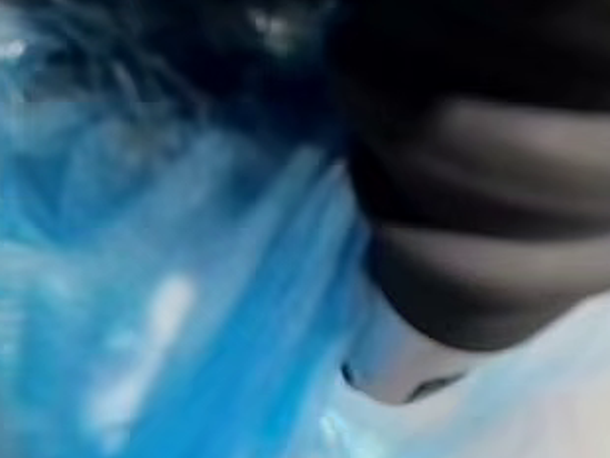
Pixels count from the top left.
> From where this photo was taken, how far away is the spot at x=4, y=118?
7.6cm
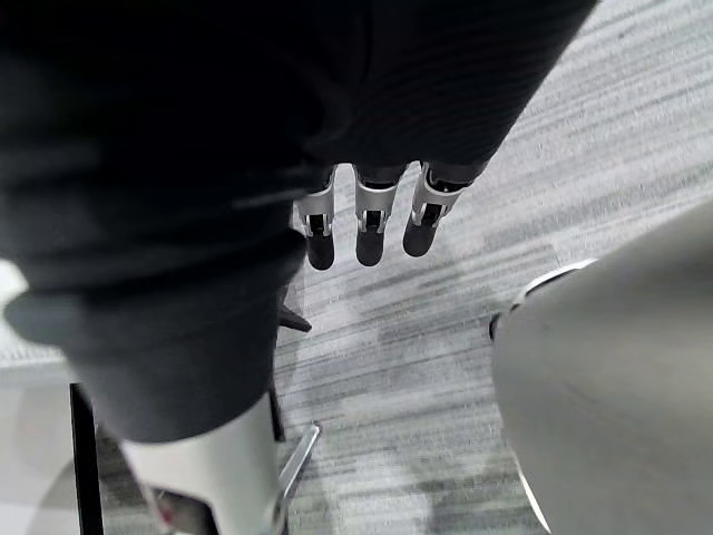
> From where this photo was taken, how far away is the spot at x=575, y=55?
52.9cm
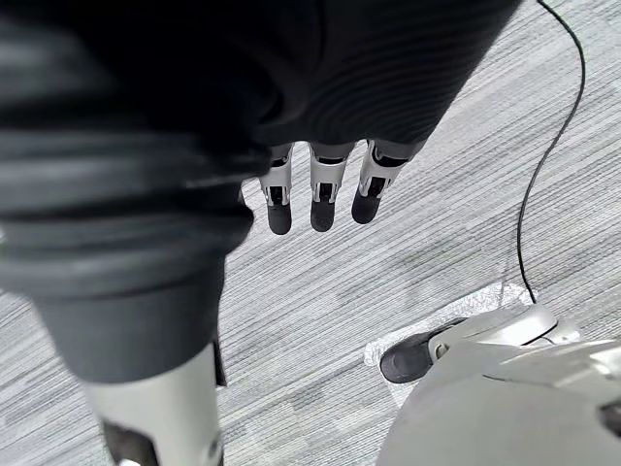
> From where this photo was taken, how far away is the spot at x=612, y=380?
12.4cm
